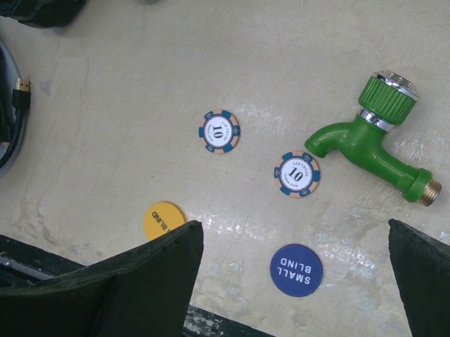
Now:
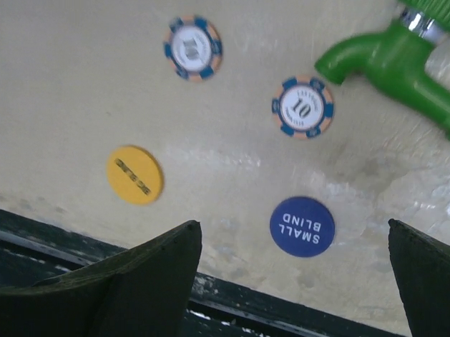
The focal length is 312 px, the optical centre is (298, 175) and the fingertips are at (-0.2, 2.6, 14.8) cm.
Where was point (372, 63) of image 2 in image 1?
[343, 142]
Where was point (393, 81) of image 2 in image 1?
[359, 155]
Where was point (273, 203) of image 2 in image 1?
[273, 249]
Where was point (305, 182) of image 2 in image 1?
[299, 232]
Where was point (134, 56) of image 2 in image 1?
[177, 136]
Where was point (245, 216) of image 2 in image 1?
[250, 260]
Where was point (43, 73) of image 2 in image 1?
[109, 147]
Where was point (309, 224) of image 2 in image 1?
[301, 267]
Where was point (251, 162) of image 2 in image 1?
[257, 215]
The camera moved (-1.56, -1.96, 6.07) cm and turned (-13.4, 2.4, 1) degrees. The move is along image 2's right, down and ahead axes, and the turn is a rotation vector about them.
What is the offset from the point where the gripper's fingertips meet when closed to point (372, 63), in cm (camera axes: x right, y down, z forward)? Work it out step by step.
In image 1: (343, 142)
Lens distortion: small
With the camera's turn undone = (343, 142) rotated by (13.4, -2.4, -1) degrees = (330, 65)
Shift in x = 330 - 372 = -42 px
Pixels from centre = 330 - 298 = 32 px
Depth = (focal length * move right - pixels from centre * move ahead) / shift = (312 * (-1.56) - 32 * 6.07) / (-42) = (-486.72 - 194.24) / (-42) = -680.96 / (-42) = 16.2 cm
Right of the camera = (x - centre x) * depth / focal length = (372 - 298) * 16.2 / 312 = 3.8 cm
Down from the camera = (y - centre y) * depth / focal length = (63 - 175) * 16.2 / 312 = -5.8 cm
Offset = (right, down, depth) - fingertips = (3.8, -5.8, 16.2) - (-0.2, 2.6, 14.8) = (4.0, -8.4, 1.4) cm
Between the fingers? no
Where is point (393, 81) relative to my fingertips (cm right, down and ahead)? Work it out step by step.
In image 1: (359, 155)
Lens distortion: small
With the camera's turn undone = (359, 155) rotated by (13.4, -2.4, -1) degrees = (347, 79)
Shift in x = 347 - 393 = -46 px
Pixels from centre = 347 - 298 = 49 px
Depth = (focal length * move right - pixels from centre * move ahead) / shift = (312 * (-1.56) - 49 * 6.07) / (-46) = (-486.72 - 297.43) / (-46) = -784.15 / (-46) = 17.0 cm
Right of the camera = (x - centre x) * depth / focal length = (393 - 298) * 17.0 / 312 = 5.2 cm
Down from the camera = (y - centre y) * depth / focal length = (81 - 175) * 17.0 / 312 = -5.1 cm
Offset = (right, down, depth) - fingertips = (5.2, -5.1, 17.0) - (-0.2, 2.6, 14.8) = (5.4, -7.7, 2.2) cm
Between the fingers? no
